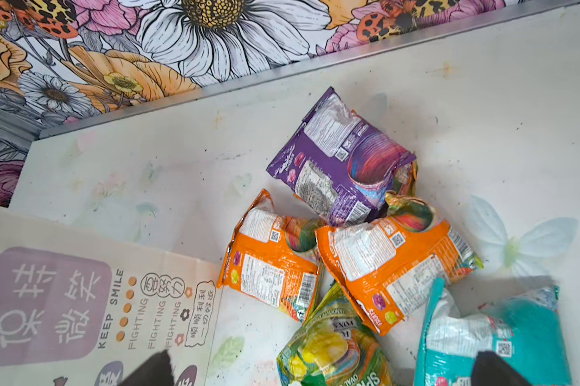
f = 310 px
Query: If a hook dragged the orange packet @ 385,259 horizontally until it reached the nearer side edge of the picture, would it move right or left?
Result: right
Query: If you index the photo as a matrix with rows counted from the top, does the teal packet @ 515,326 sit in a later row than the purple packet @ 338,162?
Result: yes
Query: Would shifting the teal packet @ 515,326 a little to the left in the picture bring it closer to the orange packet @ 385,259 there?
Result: yes
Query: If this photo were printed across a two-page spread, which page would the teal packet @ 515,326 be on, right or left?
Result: right
